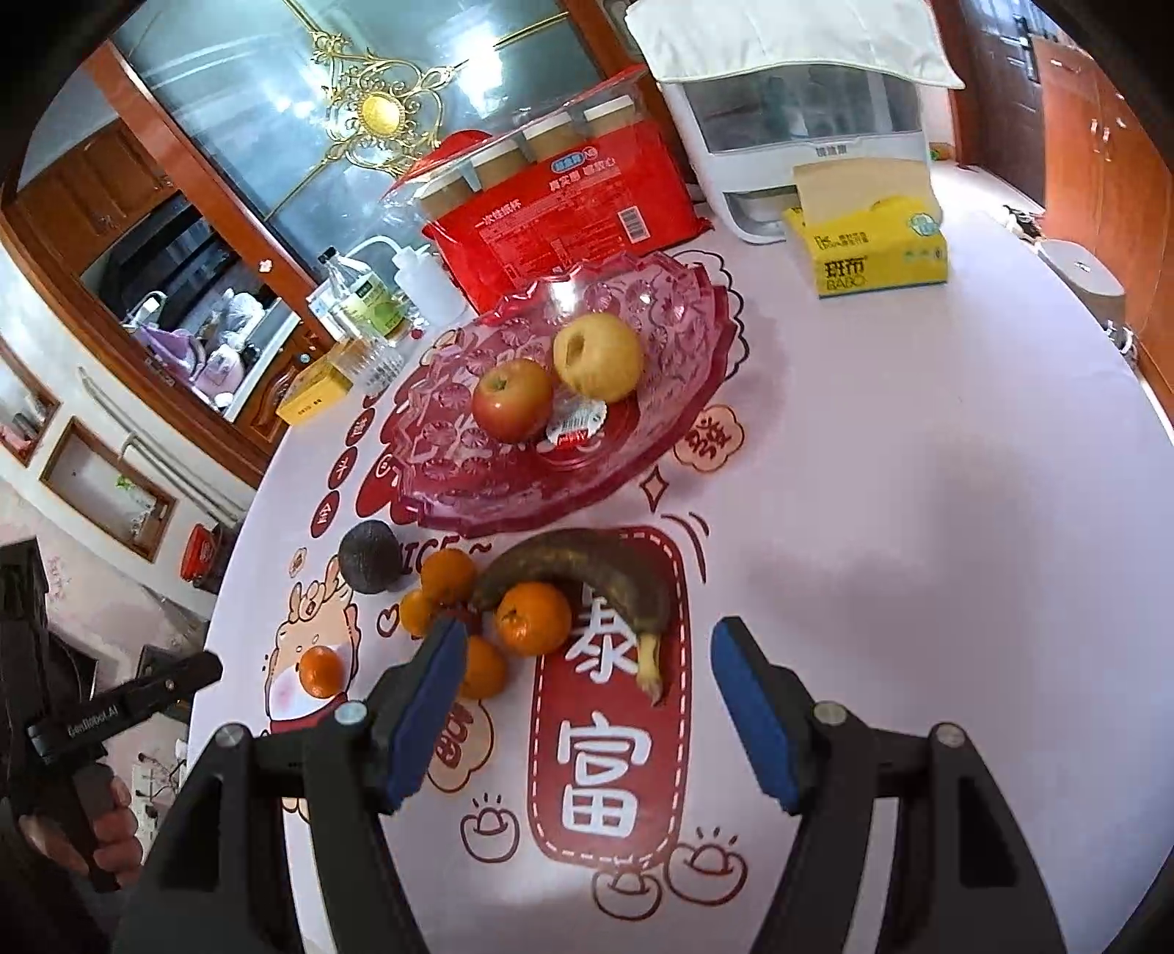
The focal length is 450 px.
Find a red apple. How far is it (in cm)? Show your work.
Pixel: (511, 395)
Endpoints: (512, 360), (512, 442)
Size in pixels = 442 - 360 = 82 px
Real size ~ 6.5 cm
Depth = focal length * real size / size in pixels = 450 * 6.5 / 82 = 35.7 cm
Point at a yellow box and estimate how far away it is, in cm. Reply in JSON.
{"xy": [890, 243], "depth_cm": 25.2}
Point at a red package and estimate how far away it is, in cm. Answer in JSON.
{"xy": [613, 194], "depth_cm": 38.9}
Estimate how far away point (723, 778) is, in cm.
18.8
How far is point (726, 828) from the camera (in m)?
0.172
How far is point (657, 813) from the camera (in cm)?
19.1
